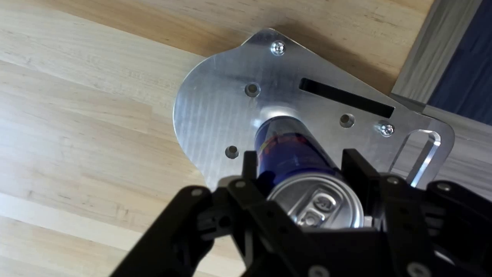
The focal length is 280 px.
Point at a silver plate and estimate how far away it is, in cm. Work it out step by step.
Pixel: (219, 117)
Endpoints: (173, 110), (406, 107)
Apparent span = sqrt((406 - 173)^2 + (110 - 107)^2) = 233 px
Real span ≈ 23.8 cm
Distance from the camera = focal length * real span / apparent span = 280 * 23.8 / 233 = 28.6 cm
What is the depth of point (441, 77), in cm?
99.8
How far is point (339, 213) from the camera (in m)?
0.135
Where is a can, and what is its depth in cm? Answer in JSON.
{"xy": [309, 191], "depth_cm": 13.1}
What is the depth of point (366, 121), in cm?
29.4
